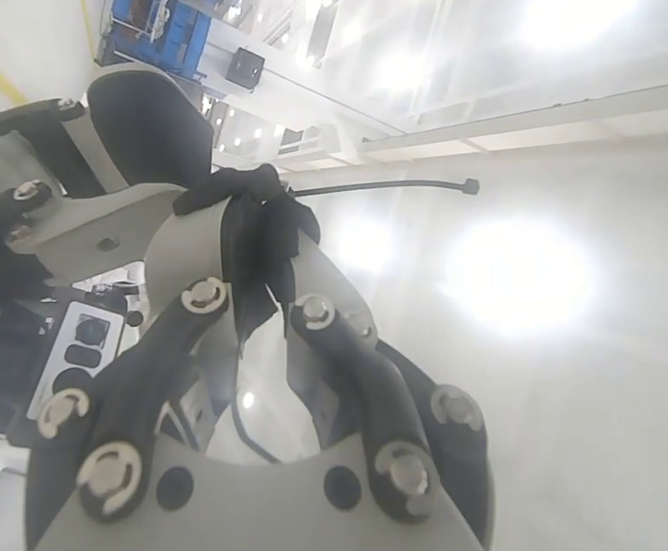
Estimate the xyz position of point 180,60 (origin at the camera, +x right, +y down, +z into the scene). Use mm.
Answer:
(-2264, -3186, 5009)

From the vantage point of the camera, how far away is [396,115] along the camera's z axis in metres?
5.77

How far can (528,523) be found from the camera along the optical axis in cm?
416.7

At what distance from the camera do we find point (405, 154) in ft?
18.70

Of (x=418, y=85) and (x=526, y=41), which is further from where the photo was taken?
(x=418, y=85)

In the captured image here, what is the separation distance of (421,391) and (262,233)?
0.07m

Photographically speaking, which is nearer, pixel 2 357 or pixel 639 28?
pixel 2 357

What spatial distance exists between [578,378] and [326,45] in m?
5.60

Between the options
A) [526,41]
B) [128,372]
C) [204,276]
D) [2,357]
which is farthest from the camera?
[526,41]

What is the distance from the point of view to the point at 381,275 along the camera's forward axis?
550.4 centimetres

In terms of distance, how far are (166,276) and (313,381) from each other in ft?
0.16

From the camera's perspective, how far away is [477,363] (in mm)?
4548

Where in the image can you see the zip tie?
(380, 187)

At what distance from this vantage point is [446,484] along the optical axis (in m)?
0.08

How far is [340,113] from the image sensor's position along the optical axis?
602.6cm

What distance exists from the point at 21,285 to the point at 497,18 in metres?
5.44

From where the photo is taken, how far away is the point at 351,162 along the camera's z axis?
622.3 centimetres

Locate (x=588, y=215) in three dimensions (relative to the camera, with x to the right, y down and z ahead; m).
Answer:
(2.229, -0.602, 3.906)
